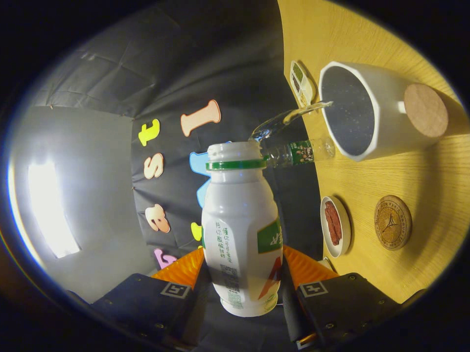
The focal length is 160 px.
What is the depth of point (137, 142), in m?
0.961
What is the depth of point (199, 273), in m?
0.084
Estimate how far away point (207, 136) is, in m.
0.827
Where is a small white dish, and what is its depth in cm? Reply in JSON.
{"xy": [335, 226], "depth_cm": 35.4}
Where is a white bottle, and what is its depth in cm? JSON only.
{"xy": [241, 230], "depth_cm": 8.2}
